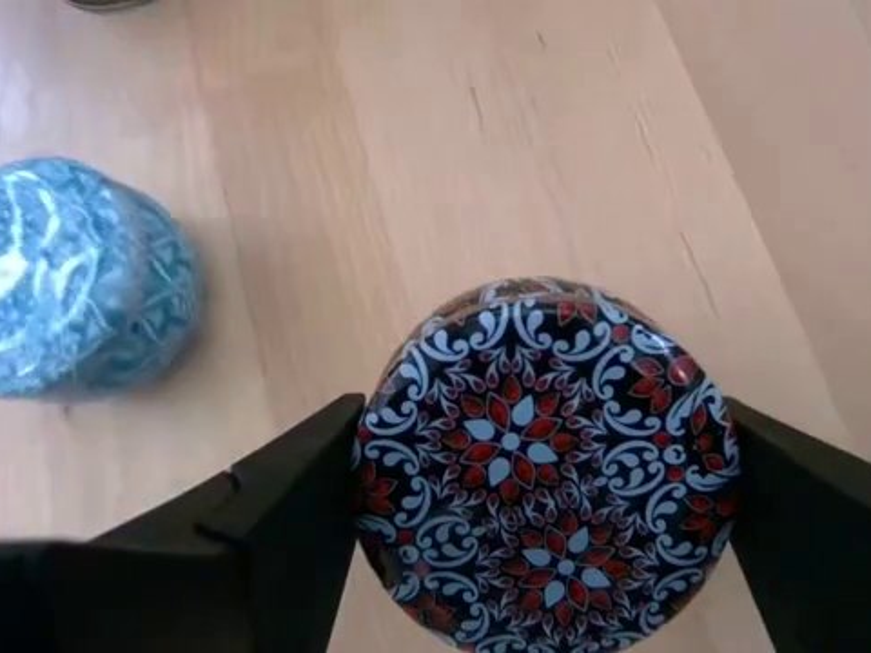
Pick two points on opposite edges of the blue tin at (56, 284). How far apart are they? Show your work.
Physical size ≈ 6.0 cm
Endpoints: (56, 158), (56, 398)
Size in the image = 398 - 158 = 240 px
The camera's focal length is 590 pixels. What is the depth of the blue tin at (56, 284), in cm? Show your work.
Distance = focal length * physical size / size in the image = 590 * 6.0 / 240 = 14.8 cm
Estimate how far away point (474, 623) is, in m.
0.089
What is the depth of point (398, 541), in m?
0.086
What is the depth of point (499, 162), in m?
0.166
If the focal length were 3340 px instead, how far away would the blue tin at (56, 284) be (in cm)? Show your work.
Distance = focal length * physical size / size in the image = 3340 * 6.0 / 240 = 83.5 cm
